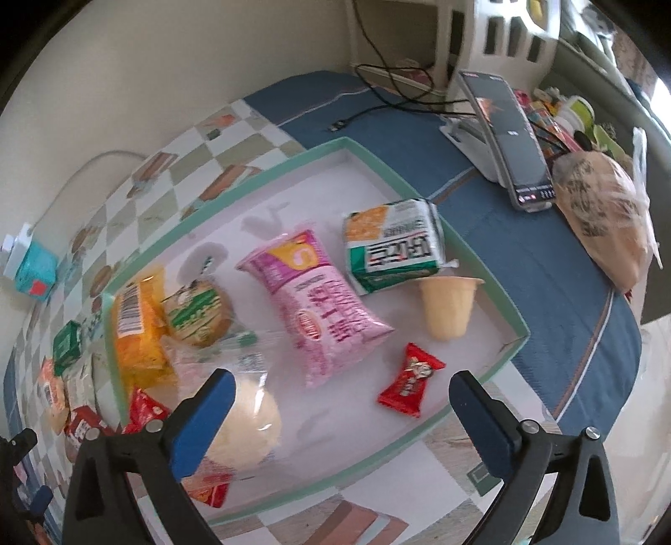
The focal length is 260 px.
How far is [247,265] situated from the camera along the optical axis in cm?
16.6

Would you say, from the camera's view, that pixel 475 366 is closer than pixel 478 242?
Yes

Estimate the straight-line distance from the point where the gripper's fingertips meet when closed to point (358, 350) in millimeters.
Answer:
21

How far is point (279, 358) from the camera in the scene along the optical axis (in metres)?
0.17

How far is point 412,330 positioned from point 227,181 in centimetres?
24.3

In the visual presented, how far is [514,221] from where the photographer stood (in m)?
0.20

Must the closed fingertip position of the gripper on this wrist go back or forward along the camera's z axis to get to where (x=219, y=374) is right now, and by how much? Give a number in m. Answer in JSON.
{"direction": "back", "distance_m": 0.035}

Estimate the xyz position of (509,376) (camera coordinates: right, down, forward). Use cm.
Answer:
(12.6, 6.0, 15.5)

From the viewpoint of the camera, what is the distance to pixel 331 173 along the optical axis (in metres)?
0.23

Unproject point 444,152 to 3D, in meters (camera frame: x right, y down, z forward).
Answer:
(0.118, -0.162, 0.242)

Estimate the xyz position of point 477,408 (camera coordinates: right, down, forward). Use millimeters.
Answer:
(49, 40, 76)

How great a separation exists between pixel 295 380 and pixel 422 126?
317 millimetres

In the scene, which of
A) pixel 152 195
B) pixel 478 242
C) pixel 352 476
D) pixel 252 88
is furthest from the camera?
pixel 252 88

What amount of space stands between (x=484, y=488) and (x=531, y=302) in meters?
0.15

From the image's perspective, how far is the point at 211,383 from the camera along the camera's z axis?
0.287 ft

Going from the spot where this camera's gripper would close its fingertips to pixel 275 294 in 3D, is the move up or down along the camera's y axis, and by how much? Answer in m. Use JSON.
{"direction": "up", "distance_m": 0.037}

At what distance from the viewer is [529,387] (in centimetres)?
14.8

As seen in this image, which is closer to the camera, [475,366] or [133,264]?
[475,366]

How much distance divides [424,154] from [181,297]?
27.4 centimetres

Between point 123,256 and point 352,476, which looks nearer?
point 352,476

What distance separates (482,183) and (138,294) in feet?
1.11

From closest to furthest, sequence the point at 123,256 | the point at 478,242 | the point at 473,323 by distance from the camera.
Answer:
1. the point at 473,323
2. the point at 478,242
3. the point at 123,256

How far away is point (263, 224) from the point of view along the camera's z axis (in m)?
0.22

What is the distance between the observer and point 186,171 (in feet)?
0.89

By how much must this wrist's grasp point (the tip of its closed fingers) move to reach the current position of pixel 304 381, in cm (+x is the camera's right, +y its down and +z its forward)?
(-2.5, 2.1, 3.8)

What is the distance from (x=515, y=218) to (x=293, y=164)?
22.1 cm

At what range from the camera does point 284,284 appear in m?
0.15
